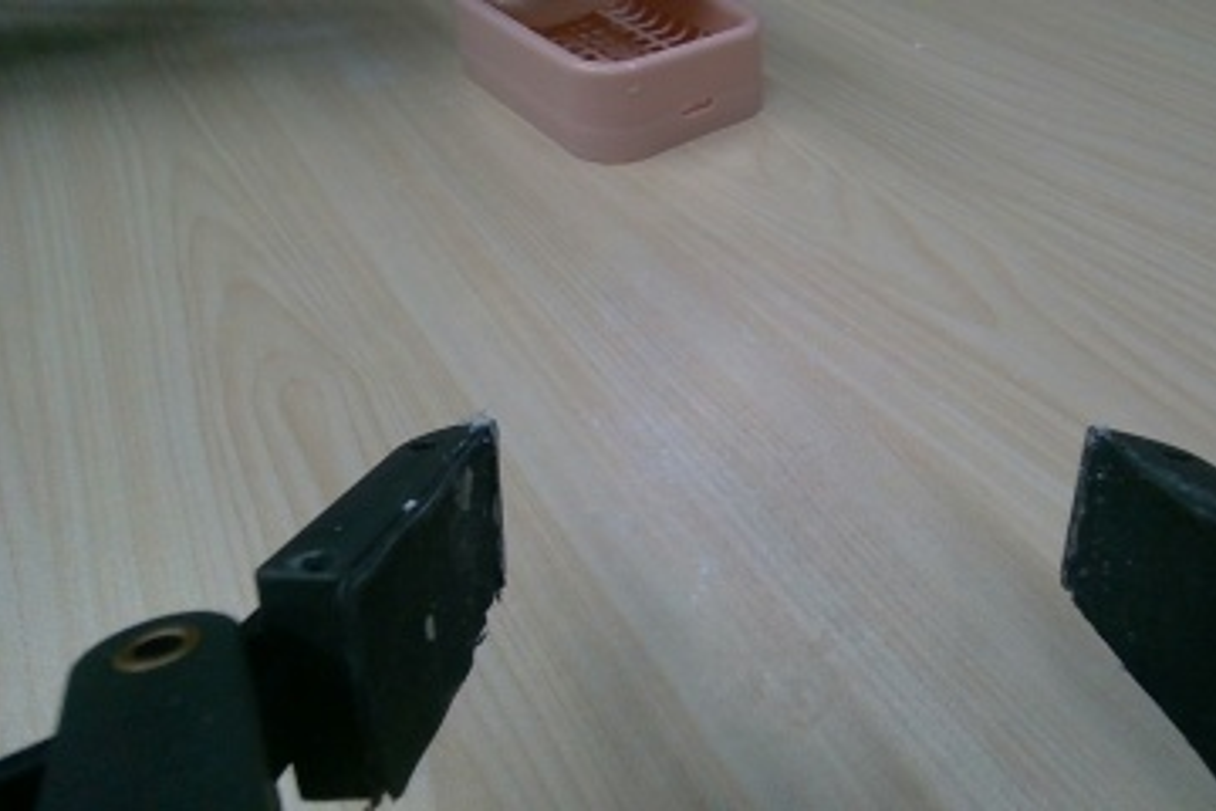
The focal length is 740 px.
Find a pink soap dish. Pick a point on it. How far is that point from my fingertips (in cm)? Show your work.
Where the fingertips would meet: pixel (769, 447), depth ≈ 11.2 cm
Pink soap dish: pixel (636, 76), depth ≈ 24.9 cm
Ahead = object depth - fingertip depth = 24.9 - 11.2 = 13.7 cm
Right of the fingertips ≈ -3.4 cm
Down from the fingertips ≈ -11.8 cm
Distance = √(ahead² + right² + down²) = √(13.7² + (-3.4)² + (-11.8)²) = 18.4 cm
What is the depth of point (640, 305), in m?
0.21
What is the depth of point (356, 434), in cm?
17.9
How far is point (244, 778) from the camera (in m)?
0.05
